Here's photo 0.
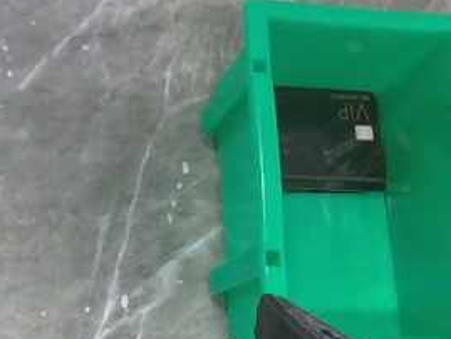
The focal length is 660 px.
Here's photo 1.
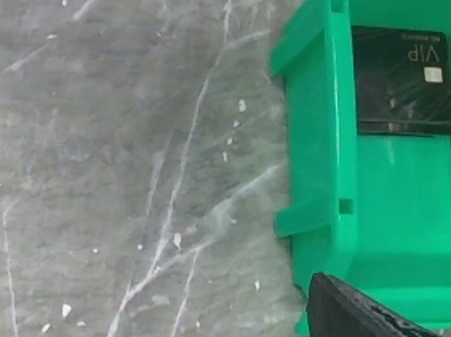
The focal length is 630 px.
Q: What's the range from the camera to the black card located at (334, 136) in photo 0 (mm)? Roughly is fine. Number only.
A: 400
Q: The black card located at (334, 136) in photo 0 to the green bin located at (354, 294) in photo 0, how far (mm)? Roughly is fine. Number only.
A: 91
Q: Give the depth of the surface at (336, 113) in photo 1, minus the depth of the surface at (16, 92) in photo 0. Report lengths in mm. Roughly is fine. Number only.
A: -78
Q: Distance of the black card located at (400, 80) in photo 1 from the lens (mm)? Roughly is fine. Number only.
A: 371
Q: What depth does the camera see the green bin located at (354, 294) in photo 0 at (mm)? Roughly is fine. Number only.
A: 381
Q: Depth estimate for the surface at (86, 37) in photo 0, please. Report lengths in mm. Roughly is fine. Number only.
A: 378
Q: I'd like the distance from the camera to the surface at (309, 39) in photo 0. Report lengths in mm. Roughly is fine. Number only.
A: 350
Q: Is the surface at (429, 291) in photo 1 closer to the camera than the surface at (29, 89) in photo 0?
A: Yes.
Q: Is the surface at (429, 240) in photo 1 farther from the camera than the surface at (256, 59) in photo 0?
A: Yes.
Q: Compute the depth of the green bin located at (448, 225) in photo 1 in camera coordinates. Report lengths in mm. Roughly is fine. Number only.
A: 368
